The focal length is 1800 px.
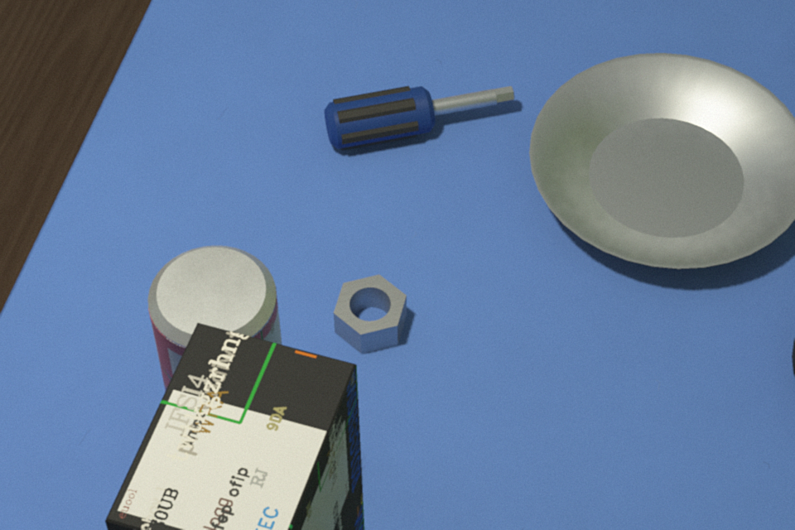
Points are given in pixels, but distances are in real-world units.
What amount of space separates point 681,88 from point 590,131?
0.185 feet

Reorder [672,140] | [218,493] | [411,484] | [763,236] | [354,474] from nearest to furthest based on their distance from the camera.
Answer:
[218,493] < [354,474] < [411,484] < [763,236] < [672,140]

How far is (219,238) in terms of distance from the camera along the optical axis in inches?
36.32

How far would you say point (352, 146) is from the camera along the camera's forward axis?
0.95 meters

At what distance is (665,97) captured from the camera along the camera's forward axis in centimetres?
96.5

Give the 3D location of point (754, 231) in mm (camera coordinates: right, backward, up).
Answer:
(179, -903, 17)

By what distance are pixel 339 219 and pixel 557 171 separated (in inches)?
4.56

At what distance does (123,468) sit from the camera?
842mm

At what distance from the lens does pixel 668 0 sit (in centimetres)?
102.1

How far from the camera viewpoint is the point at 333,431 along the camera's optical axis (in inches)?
26.14

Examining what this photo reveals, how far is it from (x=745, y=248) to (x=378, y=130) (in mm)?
199

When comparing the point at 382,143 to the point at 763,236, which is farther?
the point at 382,143

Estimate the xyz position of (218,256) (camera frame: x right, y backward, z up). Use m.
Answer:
(-0.075, -0.748, 0.004)

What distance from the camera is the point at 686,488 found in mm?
833

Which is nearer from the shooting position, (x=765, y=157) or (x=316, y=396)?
(x=316, y=396)

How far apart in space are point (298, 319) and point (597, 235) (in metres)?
0.15

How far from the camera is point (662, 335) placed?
2.900 feet

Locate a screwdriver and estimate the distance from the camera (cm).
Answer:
(397, 113), 94.1 cm
